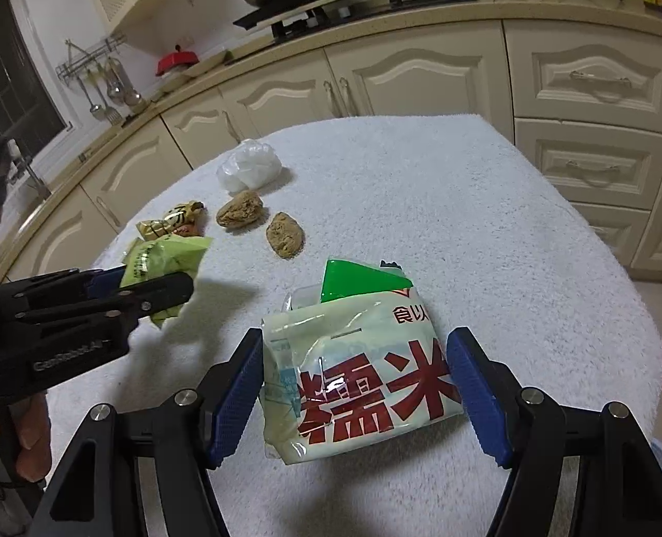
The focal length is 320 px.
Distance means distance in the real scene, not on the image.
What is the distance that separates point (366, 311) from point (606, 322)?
10.4 cm

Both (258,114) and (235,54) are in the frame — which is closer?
(258,114)

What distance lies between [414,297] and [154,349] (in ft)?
0.581

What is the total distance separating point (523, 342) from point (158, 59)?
204.2 cm

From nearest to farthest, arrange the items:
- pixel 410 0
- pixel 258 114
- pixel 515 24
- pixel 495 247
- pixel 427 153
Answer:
pixel 495 247, pixel 427 153, pixel 515 24, pixel 410 0, pixel 258 114

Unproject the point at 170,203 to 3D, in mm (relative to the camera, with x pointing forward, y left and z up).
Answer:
(366, 206, 79)

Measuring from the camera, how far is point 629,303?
9.4cm

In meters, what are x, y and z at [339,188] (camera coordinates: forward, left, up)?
(0.238, -0.006, 0.061)

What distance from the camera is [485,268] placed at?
139 millimetres

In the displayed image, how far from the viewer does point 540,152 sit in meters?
0.554

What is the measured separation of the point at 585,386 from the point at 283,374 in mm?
114

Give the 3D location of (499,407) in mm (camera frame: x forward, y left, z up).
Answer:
(69, -42, -37)

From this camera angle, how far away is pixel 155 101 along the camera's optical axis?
53.61 inches

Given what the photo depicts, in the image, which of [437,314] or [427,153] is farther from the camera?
[427,153]

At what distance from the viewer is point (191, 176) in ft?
1.317

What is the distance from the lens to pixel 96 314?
10.1 cm

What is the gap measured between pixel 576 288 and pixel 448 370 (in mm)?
70

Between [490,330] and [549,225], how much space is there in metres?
0.068

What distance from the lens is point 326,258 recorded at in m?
0.191

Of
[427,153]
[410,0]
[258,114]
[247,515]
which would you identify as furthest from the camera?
[258,114]

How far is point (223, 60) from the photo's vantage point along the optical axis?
1220 millimetres

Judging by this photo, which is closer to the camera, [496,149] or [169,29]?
[496,149]

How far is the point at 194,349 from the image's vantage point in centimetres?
18.2
